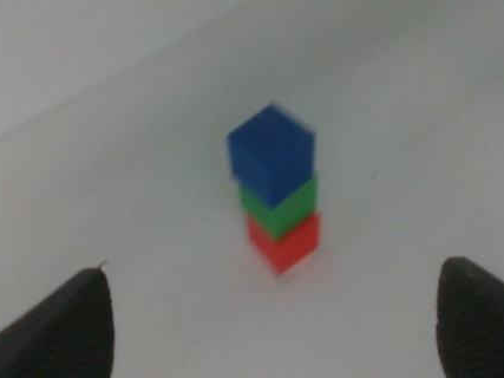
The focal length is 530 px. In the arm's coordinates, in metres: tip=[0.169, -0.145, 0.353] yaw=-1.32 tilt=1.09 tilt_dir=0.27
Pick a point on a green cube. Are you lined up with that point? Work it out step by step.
Green cube: pixel (279, 219)
Going straight down, the gripper lands: below the picture
Gap right in the picture ≈ -0.002 m
Gap up in the picture ≈ 0.202 m
Picture right, in the arm's axes = (cos(yaw), sin(yaw)) = (cos(-1.32), sin(-1.32)) = (0.248, -0.969)
Picture up, in the arm's axes = (-sin(yaw), cos(yaw)) = (0.969, 0.248)
Move = gap right · picture right + gap up · picture up = -0.002 · (0.248, -0.969) + 0.202 · (0.969, 0.248) = (0.195, 0.052) m
New position = tip + move = (0.169, -0.145) + (0.195, 0.052) = (0.364, -0.093) m
Length of the move = √(0.195² + 0.052²) = 0.202 m
Lined up (within 0.02 m)? 0.202 ≥ 0.02, so no
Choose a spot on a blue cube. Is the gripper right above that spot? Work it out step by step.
Blue cube: pixel (272, 143)
Going straight down, the gripper lands: below the picture
Gap right in the picture ≈ -0.004 m
Gap up in the picture ≈ 0.220 m
Picture right, in the arm's axes = (cos(yaw), sin(yaw)) = (cos(-1.32), sin(-1.32)) = (0.248, -0.969)
Picture up, in the arm's axes = (-sin(yaw), cos(yaw)) = (0.969, 0.248)
Move = gap right · picture right + gap up · picture up = -0.004 · (0.248, -0.969) + 0.220 · (0.969, 0.248) = (0.212, 0.058) m
New position = tip + move = (0.169, -0.145) + (0.212, 0.058) = (0.381, -0.087) m
Length of the move = √(0.212² + 0.058²) = 0.220 m
Lined up (within 0.02 m)? 0.220 ≥ 0.02, so no
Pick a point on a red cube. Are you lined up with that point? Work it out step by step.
Red cube: pixel (285, 252)
Going straight down, the gripper lands: below the picture
Gap right in the picture ≈ 0.001 m
Gap up in the picture ≈ 0.198 m
Picture right, in the arm's axes = (cos(yaw), sin(yaw)) = (cos(-1.32), sin(-1.32)) = (0.248, -0.969)
Picture up, in the arm's axes = (-sin(yaw), cos(yaw)) = (0.969, 0.248)
Move = gap right · picture right + gap up · picture up = 0.001 · (0.248, -0.969) + 0.198 · (0.969, 0.248) = (0.192, 0.048) m
New position = tip + move = (0.169, -0.145) + (0.192, 0.048) = (0.361, -0.097) m
Length of the move = √(0.192² + 0.048²) = 0.198 m
Lined up (within 0.02 m)? 0.198 ≥ 0.02, so no
